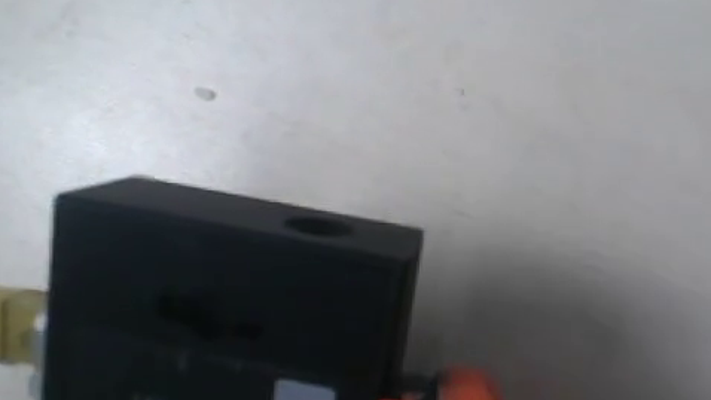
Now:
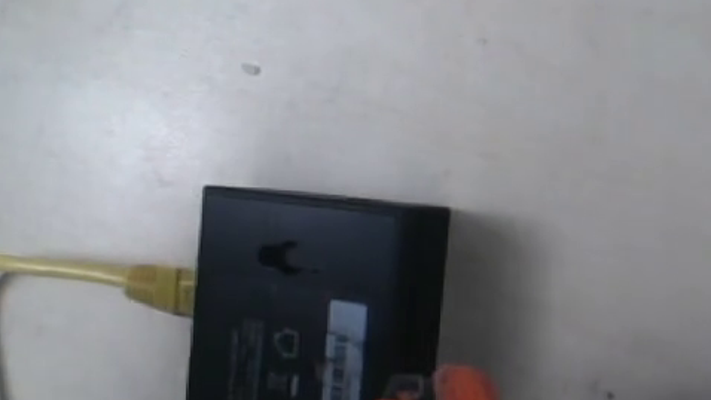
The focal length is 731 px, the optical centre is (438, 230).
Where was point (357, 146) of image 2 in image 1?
[315, 188]
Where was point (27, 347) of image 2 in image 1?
out of view
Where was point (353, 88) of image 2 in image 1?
[316, 125]
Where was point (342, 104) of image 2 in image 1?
[303, 141]
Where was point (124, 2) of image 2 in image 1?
[72, 6]
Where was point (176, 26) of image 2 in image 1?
[127, 37]
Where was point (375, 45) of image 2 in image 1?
[345, 82]
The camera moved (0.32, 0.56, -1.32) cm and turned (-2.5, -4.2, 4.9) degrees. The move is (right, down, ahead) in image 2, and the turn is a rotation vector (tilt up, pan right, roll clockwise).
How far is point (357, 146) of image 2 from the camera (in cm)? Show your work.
Same point in image 1: (315, 188)
Lens distortion: small
Corrected for the turn = (315, 188) rotated by (2.5, 4.2, -4.9) degrees = (365, 165)
Shift in y = 165 − 146 = 19 px
Pixels from centre = 165 − 230 = -65 px
Depth = (focal length × move down − pixels from centre × move ahead) / shift = (731 × 0.56 − (-65) × (-1.32)) / 19 = (409.36 − 85.8) / 19 = 323.56 / 19 = 17.0 cm
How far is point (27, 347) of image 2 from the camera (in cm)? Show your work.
Same point in image 1: out of view, so can't triangulate
Depth by eye ≈ 22.7 cm
